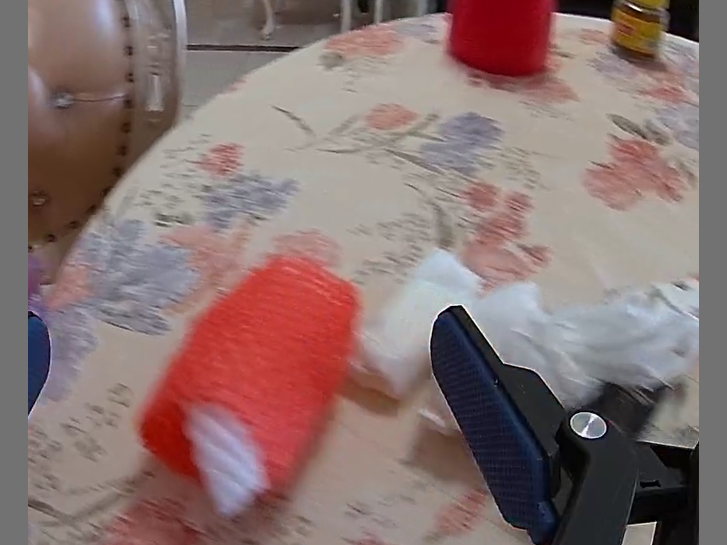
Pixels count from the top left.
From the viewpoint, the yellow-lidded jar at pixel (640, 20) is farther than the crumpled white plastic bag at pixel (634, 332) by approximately 43 cm.
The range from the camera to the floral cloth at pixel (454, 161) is 45 cm.
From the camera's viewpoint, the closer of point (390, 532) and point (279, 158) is point (390, 532).
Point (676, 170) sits 48 cm from the camera.
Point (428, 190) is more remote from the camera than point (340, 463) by 17 cm.
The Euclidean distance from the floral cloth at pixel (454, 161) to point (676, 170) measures 25 cm.
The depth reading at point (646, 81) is 64 cm.
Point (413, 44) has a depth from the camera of 66 cm.
